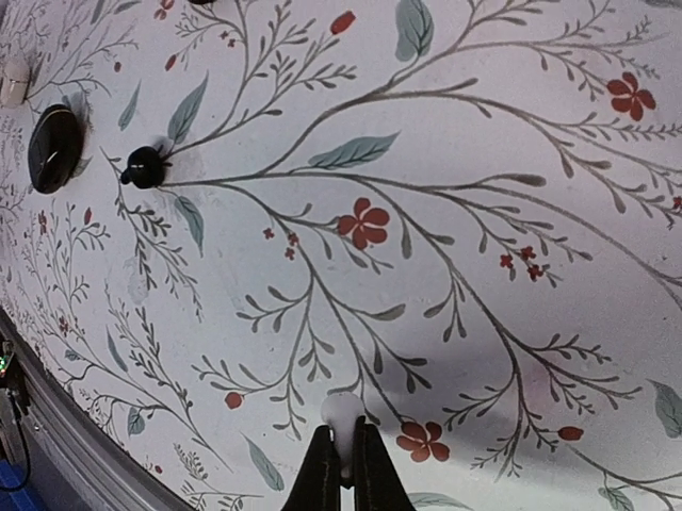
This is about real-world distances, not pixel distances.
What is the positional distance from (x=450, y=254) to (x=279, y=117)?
70 mm

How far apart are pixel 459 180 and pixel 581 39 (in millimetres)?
57

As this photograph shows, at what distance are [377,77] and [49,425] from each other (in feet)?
1.393

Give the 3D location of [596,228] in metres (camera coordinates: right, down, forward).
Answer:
(0.067, -0.007, 0.080)

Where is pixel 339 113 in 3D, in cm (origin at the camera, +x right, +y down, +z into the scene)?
(-0.1, -4.3, 10.6)

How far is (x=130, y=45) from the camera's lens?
0.145 m

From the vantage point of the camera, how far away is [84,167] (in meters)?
0.169

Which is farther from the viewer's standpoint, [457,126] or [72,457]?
[72,457]

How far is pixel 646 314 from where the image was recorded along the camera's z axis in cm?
7.6

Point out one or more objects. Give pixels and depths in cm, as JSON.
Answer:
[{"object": "tiny white earbud", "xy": [343, 410], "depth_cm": 9.1}]

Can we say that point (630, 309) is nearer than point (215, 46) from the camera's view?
Yes

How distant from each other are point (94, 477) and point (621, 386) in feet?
1.235

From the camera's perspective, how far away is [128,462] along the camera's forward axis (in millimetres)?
204

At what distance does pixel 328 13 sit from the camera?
103mm

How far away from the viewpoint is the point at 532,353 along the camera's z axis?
9.1cm

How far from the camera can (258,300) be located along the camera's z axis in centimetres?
12.5

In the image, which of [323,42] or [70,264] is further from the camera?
[70,264]

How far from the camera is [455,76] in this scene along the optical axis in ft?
0.297
